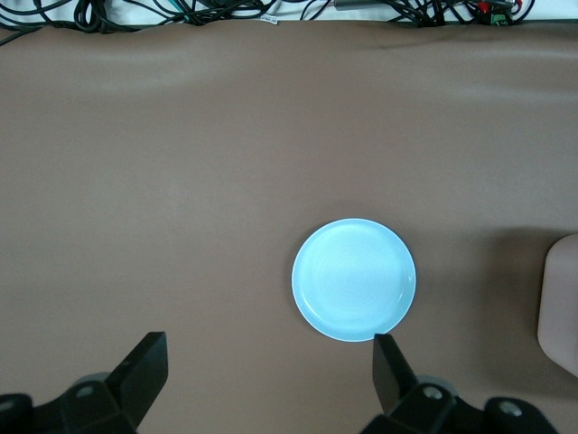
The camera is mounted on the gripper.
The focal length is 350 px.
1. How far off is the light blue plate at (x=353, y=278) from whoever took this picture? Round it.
54 cm or so.
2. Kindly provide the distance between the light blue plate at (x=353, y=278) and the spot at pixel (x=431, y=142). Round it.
Best guess: 24 cm.
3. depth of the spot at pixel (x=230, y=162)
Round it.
55 cm, roughly.
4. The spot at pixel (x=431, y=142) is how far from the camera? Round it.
Estimated at 54 cm.
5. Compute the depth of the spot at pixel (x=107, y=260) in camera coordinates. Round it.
56 cm, roughly.
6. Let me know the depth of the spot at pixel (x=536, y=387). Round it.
Around 54 cm.
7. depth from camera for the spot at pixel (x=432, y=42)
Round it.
About 54 cm.
